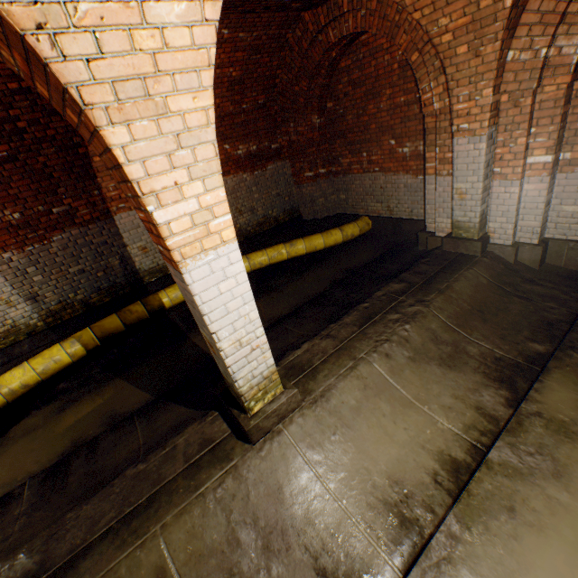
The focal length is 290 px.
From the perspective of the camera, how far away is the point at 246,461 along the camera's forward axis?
264 centimetres

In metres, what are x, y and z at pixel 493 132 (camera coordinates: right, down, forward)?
(2.92, -2.24, 4.12)

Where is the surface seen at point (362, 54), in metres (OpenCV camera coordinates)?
(1.48, -4.70, 5.80)

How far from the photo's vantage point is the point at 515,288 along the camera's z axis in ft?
14.0

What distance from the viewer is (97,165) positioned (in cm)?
545

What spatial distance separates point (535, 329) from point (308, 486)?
3.33 meters

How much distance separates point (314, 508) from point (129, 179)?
2.84m

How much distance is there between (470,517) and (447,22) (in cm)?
531

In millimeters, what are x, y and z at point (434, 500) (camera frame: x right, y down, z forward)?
(1186, 1722, 2350)

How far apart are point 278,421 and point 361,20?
6419 millimetres

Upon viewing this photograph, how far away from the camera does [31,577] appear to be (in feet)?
7.34

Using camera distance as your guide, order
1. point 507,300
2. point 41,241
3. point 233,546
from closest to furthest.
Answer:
point 233,546 < point 507,300 < point 41,241

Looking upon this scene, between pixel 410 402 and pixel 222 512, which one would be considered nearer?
pixel 222 512

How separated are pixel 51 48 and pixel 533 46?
487cm

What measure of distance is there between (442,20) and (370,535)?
5575 millimetres

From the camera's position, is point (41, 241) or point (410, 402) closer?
point (410, 402)

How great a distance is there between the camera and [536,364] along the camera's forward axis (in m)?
3.20

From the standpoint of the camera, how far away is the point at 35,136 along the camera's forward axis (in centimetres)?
468

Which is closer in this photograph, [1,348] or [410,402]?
[410,402]

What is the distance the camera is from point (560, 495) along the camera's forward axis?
7.54 ft

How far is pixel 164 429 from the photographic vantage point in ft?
11.4

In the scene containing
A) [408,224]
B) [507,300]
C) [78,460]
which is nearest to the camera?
[78,460]

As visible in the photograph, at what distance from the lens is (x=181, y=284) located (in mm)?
2299
